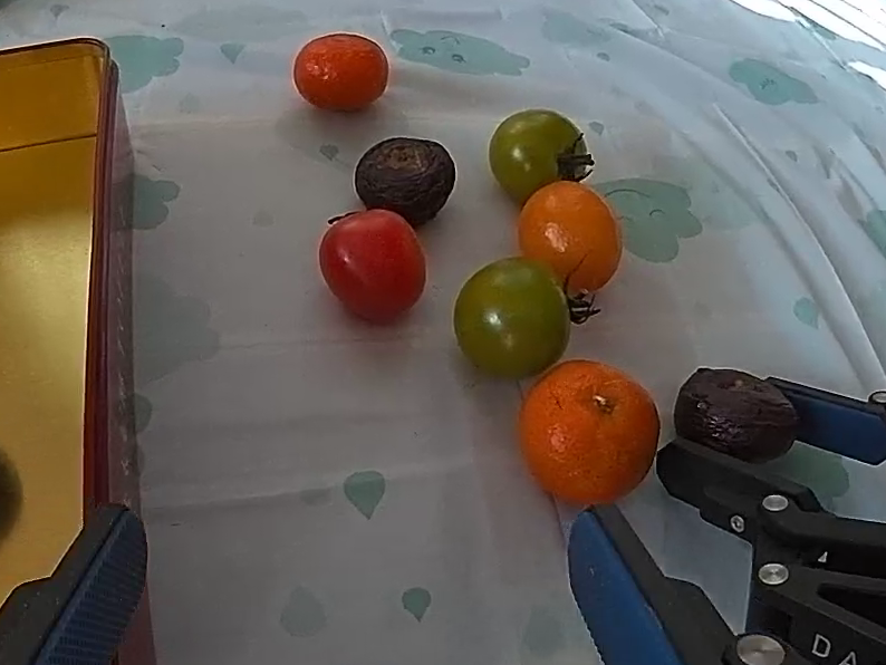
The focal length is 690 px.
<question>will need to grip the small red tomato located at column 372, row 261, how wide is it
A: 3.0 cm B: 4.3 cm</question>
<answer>A</answer>
